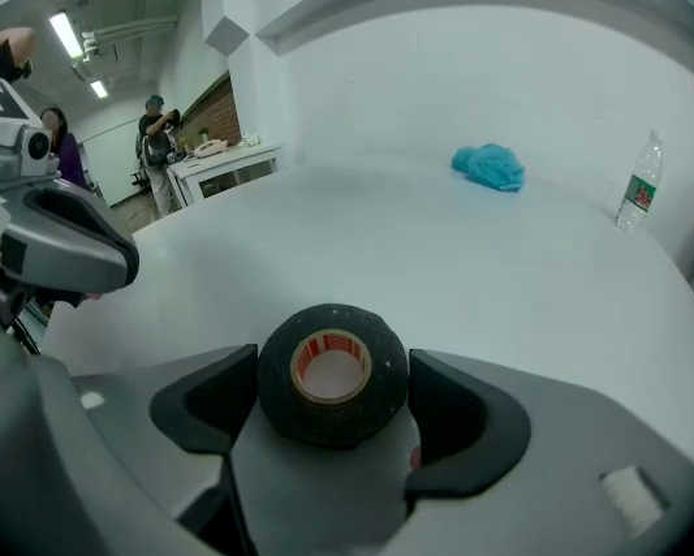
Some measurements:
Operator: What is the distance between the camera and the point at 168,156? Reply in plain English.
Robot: The point at 168,156 sits 1375 millimetres from the camera.
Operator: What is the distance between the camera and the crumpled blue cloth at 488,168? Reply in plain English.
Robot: The crumpled blue cloth at 488,168 sits 301 millimetres from the camera.
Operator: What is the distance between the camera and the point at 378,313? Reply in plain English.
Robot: The point at 378,313 sits 136 millimetres from the camera.
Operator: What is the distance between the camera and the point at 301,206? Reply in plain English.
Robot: The point at 301,206 sits 270 millimetres from the camera.
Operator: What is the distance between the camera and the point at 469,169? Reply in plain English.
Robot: The point at 469,169 sits 331 millimetres from the camera.
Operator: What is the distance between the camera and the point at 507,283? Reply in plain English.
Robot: The point at 507,283 sits 147 millimetres from the camera.
